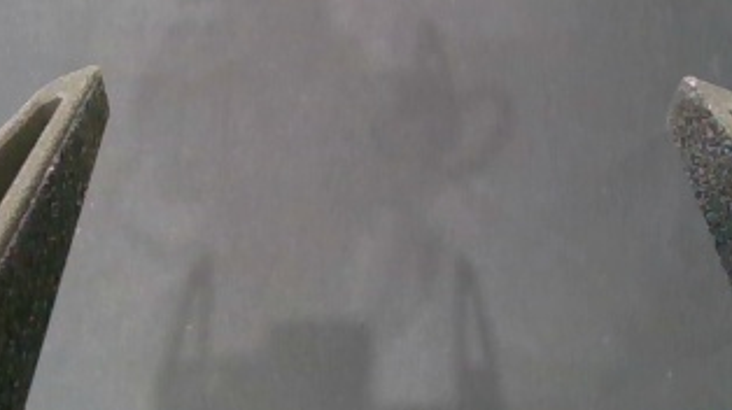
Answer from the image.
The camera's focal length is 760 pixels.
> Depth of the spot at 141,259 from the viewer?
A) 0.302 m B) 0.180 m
A
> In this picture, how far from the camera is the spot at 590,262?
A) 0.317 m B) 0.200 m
A
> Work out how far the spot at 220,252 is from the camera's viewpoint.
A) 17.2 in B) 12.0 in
B
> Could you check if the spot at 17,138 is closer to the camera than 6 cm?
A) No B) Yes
A
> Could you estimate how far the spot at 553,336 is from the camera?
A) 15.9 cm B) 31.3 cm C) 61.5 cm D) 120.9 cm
B
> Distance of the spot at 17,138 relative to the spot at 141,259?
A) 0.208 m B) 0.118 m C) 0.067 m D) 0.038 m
A
